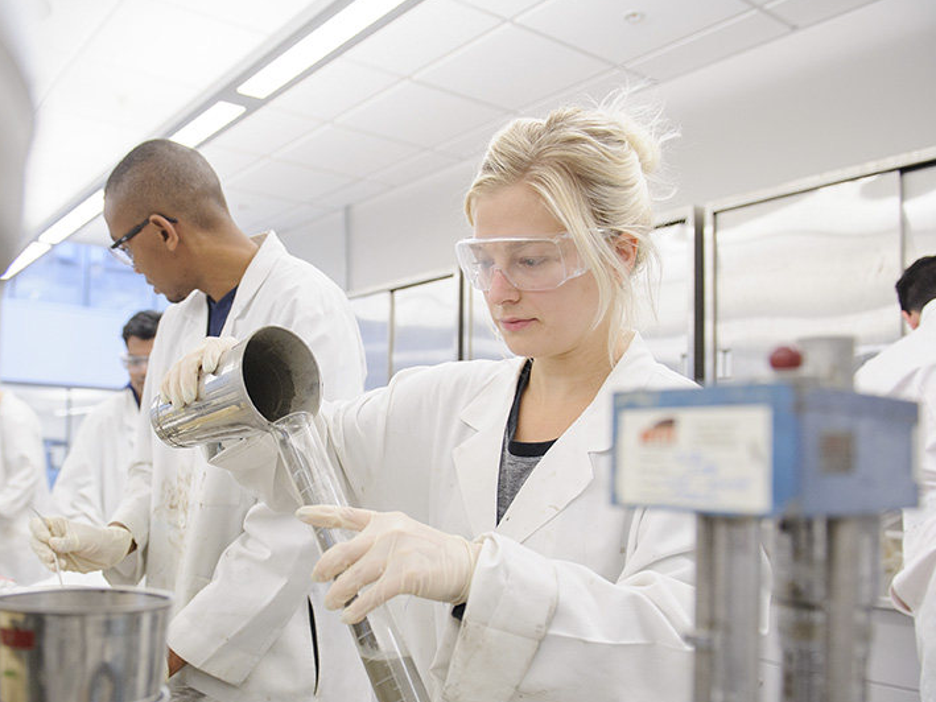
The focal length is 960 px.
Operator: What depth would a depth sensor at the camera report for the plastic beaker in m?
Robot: 1.013 m
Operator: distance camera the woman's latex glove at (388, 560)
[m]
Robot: 0.958 m
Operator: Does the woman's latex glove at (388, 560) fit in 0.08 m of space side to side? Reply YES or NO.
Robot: NO
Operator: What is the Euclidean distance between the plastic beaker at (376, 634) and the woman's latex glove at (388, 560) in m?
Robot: 0.102 m
